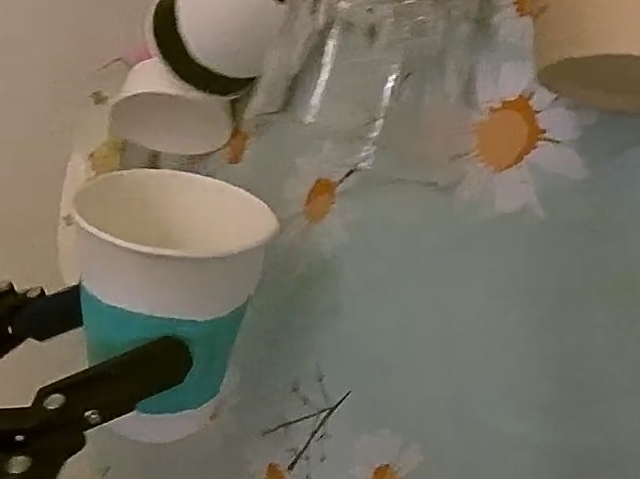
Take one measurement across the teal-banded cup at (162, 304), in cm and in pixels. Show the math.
Actual size: about 6.0 cm
Edges: (80, 275), (238, 331)
Size in pixels = sqrt((238 - 80)^2 + (331 - 275)^2) = 168 px
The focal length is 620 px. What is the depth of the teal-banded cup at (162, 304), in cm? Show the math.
Depth = focal length * actual size / size in pixels = 620 * 6.0 / 168 = 22.1 cm
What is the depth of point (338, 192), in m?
0.269
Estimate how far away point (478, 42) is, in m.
0.208
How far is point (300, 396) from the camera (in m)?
0.278
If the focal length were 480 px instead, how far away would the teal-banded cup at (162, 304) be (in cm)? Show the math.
Depth = focal length * actual size / size in pixels = 480 * 6.0 / 168 = 17.1 cm
